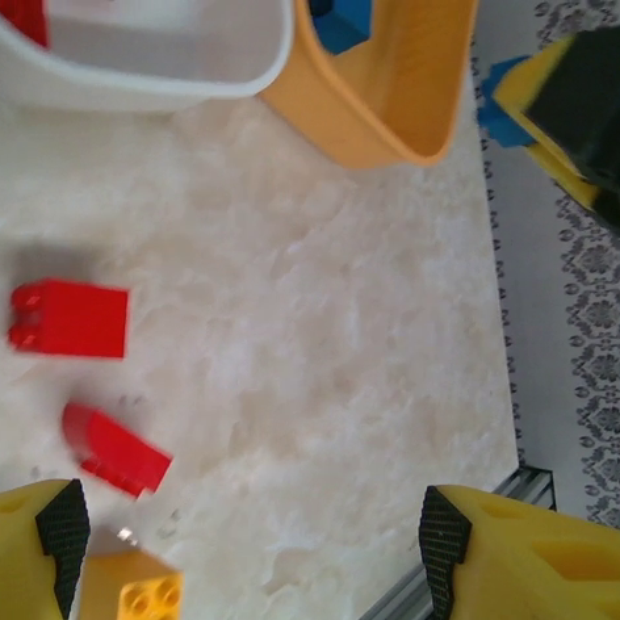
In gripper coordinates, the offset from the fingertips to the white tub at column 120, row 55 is 7 centimetres left, 8 centimetres up and 22 centimetres forward.
